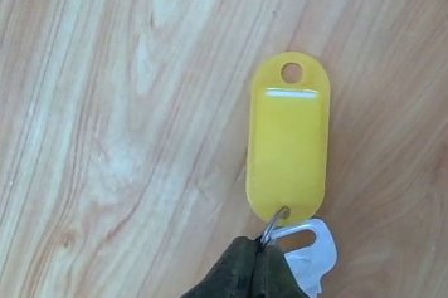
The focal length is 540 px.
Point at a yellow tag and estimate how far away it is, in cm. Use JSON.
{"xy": [288, 104], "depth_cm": 15.1}
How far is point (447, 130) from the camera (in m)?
0.157
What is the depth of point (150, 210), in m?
0.167
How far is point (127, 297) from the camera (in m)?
0.175
